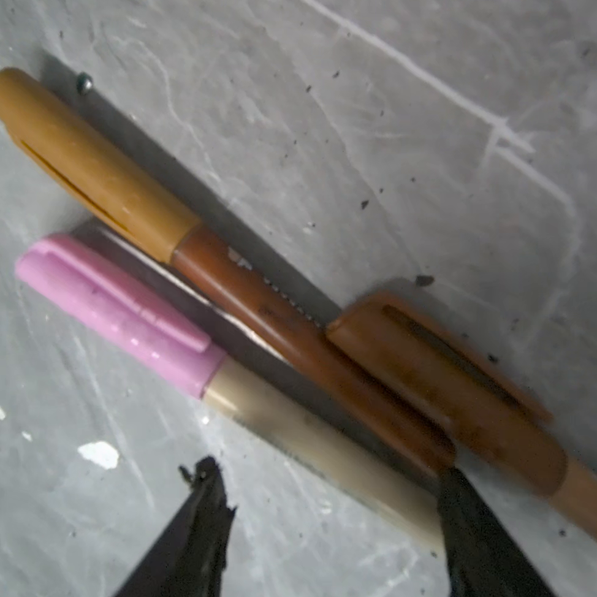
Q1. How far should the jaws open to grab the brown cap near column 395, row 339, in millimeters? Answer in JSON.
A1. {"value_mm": 16}

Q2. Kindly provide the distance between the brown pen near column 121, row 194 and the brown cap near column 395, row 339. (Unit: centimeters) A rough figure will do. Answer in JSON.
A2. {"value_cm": 7}

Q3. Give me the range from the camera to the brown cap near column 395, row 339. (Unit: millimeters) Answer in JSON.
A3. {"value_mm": 92}

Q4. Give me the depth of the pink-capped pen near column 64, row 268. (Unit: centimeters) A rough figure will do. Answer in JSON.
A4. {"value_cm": 10}

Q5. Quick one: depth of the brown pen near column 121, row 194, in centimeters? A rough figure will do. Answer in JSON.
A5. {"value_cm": 10}

